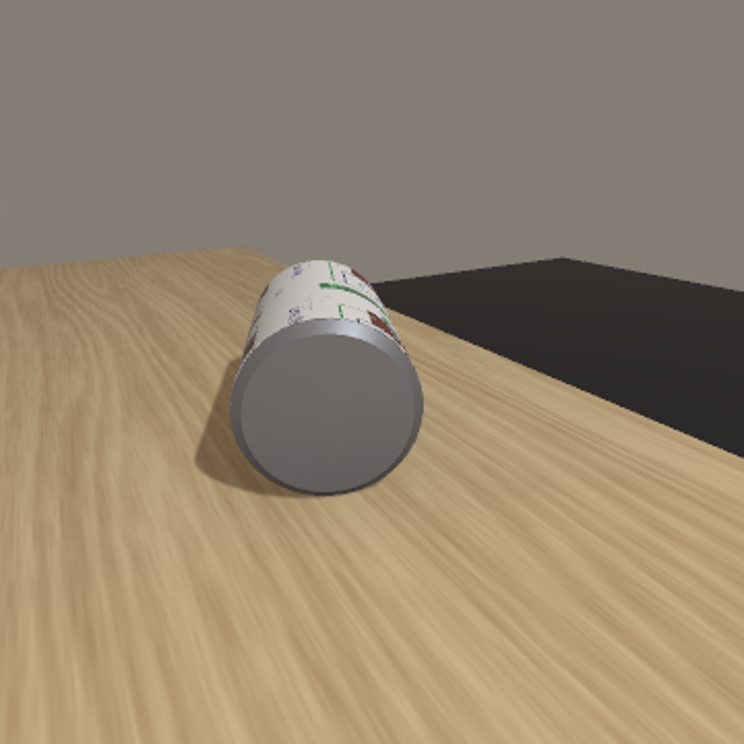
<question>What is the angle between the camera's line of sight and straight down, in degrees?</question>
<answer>70 degrees</answer>
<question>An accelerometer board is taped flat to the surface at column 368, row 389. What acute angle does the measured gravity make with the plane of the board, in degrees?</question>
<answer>0 degrees</answer>
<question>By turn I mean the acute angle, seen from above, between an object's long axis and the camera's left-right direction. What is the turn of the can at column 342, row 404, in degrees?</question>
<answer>84 degrees</answer>
